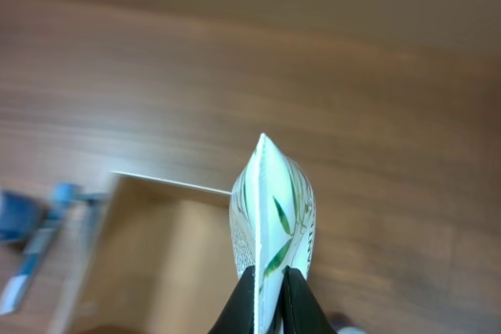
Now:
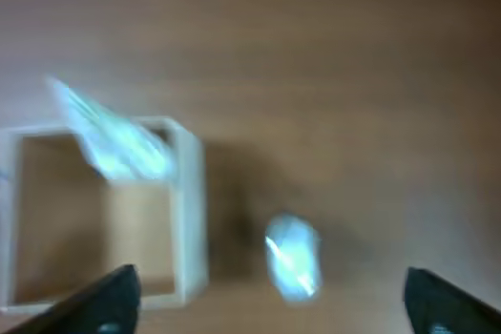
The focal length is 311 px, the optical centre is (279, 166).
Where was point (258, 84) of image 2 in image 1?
[342, 185]
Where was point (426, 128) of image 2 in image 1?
[500, 272]
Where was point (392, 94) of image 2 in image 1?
[470, 229]
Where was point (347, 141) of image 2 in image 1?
[417, 264]
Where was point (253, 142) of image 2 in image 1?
[325, 239]
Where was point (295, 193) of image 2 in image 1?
[355, 301]
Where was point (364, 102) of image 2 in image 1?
[440, 229]
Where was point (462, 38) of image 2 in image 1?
out of view
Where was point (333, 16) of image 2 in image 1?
[424, 143]
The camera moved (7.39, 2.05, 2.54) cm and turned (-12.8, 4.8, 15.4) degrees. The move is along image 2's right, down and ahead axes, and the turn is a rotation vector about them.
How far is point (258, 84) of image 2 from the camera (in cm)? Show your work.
Same point in image 1: (342, 185)
Lens distortion: small
Without the rotation = (342, 185) rotated by (12.8, -4.8, -15.4) degrees = (310, 102)
Disparity in x = 310 − 258 = 52 px
Pixels from centre = 310 − 279 = 31 px
Depth = (focal length × move right − pixels from centre × move ahead) / disparity = (311 × 7.39 − 31 × 2.54) / 52 = (2298.29 − 78.74) / 52 = 2219.55 / 52 = 42.7 cm
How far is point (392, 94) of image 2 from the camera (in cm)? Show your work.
Same point in image 1: (470, 229)
Lens distortion: small
Without the rotation = (470, 229) rotated by (12.8, -4.8, -15.4) degrees = (436, 111)
Disparity in x = 436 − 392 = 44 px
Pixels from centre = 436 − 279 = 157 px
Depth = (focal length × move right − pixels from centre × move ahead) / disparity = (311 × 7.39 − 157 × 2.54) / 44 = (2298.29 − 398.78) / 44 = 1899.51 / 44 = 43.2 cm
